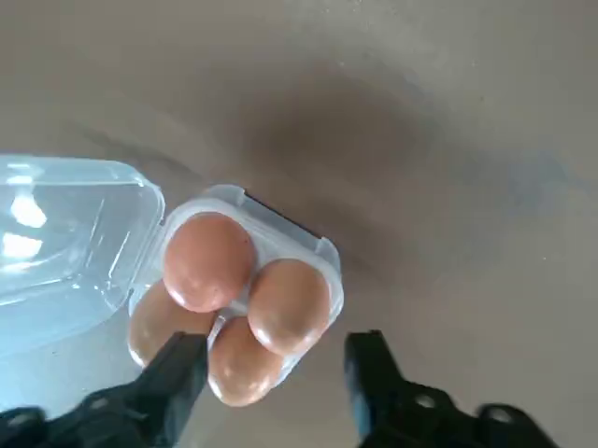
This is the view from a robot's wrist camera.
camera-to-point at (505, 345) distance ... 9 inches.
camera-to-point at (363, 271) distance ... 9 inches.
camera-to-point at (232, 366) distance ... 8 inches.
